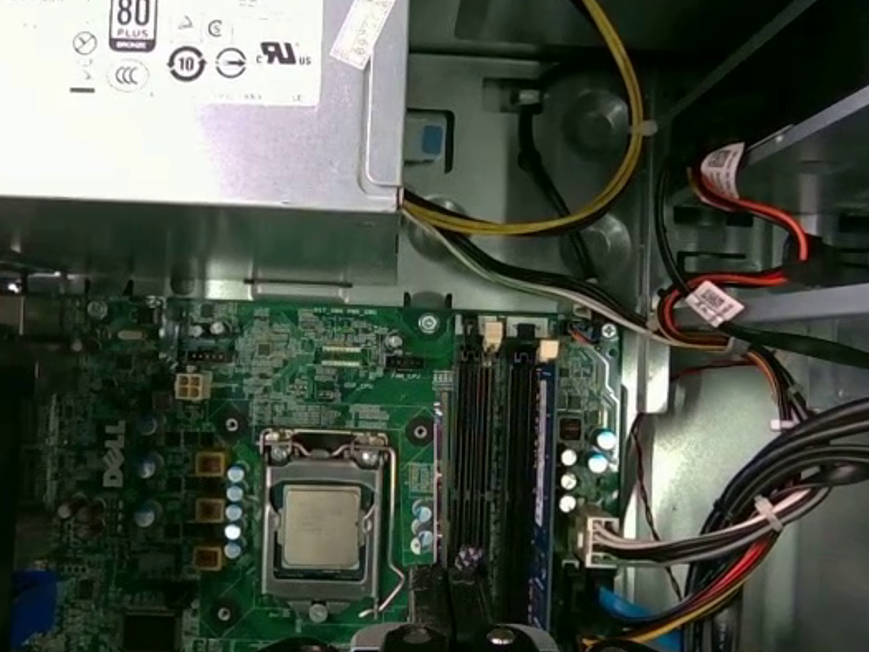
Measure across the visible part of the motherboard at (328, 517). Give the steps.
True size ≈ 20.6 cm
Opposite edges: (45, 506), (566, 527)
Apparent size = √((566 − 45)² + (527 − 506)²) = 521 px
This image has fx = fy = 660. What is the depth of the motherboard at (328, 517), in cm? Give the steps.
Depth = focal length × true size / apparent size = 660 × 20.6 / 521 = 26.1 cm
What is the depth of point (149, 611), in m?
0.26
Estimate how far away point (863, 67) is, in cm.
15.8
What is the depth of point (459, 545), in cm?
26.1
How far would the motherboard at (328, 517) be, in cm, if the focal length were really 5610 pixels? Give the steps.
Depth = focal length × true size / apparent size = 5610 × 20.6 / 521 = 221.8 cm
